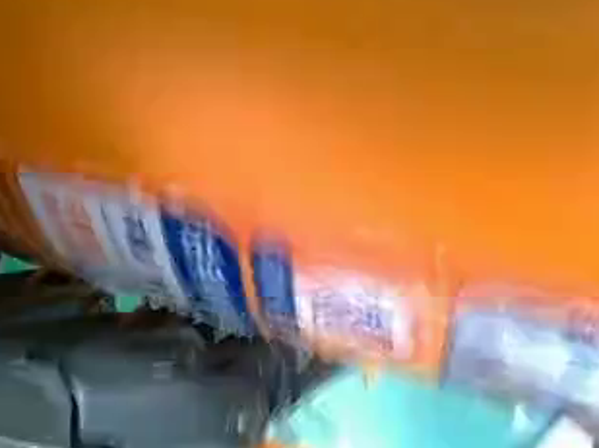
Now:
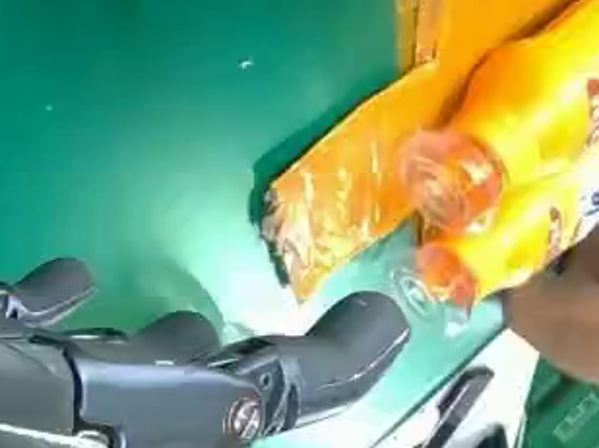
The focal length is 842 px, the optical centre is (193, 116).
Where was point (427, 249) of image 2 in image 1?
hidden
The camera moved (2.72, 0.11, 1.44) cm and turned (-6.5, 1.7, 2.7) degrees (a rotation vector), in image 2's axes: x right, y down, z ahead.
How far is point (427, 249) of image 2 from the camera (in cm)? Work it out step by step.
In image 1: hidden, so can't triangulate
Estimated depth ≈ 56.5 cm
